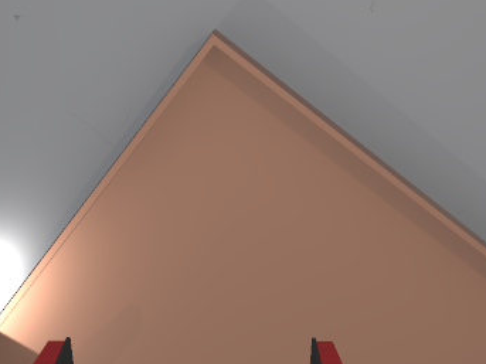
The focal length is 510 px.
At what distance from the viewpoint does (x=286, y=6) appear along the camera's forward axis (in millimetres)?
207

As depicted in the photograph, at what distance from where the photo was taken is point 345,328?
27.0 cm

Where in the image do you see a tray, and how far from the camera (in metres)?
(268, 274), 0.257 metres

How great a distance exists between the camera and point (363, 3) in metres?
0.206

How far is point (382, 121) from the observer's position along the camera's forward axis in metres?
0.227

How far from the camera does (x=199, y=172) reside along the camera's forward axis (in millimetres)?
234

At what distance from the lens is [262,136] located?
22.7cm

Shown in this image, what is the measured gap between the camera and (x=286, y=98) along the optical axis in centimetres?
20.5

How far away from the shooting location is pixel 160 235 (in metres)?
0.248
